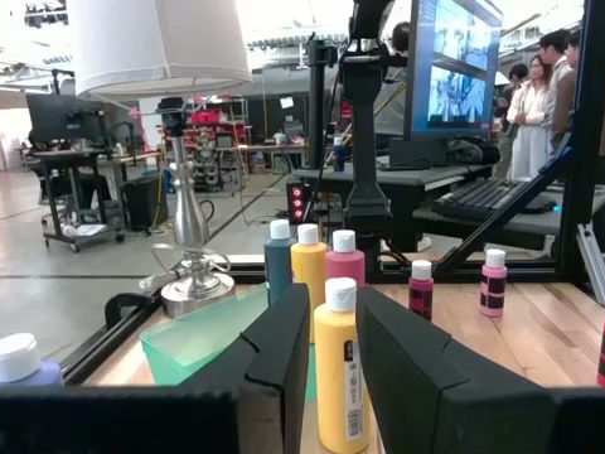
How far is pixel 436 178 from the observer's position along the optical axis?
107.3cm

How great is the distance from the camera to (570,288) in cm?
70.0

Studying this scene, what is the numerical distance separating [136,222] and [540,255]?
3.601 meters

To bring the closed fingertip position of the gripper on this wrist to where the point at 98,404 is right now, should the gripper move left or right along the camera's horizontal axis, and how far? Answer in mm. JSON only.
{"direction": "left", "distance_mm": 26}

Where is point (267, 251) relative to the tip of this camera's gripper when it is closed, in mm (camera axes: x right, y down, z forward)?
(-57, 14, 459)

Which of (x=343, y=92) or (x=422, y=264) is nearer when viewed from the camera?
(x=422, y=264)

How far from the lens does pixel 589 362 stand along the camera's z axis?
0.500m

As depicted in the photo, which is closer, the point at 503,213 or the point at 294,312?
the point at 294,312

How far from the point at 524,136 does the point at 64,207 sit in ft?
13.322

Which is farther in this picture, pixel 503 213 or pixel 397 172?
pixel 397 172

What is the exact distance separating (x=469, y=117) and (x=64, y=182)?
366.2 centimetres

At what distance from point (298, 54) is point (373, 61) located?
4.652 metres

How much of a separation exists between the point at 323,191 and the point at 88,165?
3138 mm

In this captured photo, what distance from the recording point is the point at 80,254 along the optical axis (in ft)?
11.086

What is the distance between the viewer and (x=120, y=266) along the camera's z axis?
3058 millimetres

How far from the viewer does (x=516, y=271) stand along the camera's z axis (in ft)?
2.449

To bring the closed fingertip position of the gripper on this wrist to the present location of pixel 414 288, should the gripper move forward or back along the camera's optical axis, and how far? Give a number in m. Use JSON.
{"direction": "forward", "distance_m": 0.475}

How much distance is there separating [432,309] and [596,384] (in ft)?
0.767

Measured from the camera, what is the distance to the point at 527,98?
3220 millimetres

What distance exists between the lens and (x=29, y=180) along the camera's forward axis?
5.709m

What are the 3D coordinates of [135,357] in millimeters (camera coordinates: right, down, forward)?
(-231, 180, 555)

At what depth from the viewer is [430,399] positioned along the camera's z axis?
0.061m

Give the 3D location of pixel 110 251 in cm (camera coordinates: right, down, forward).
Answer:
(-161.1, 20.6, 338.0)

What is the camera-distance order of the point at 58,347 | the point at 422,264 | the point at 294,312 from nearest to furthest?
the point at 294,312 → the point at 422,264 → the point at 58,347

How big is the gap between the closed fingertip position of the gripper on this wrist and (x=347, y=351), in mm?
255

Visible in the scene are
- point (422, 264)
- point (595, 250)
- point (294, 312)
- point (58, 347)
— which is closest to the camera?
point (294, 312)

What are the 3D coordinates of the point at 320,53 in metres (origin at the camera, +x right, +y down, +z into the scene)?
(0.054, -0.520, 1.228)
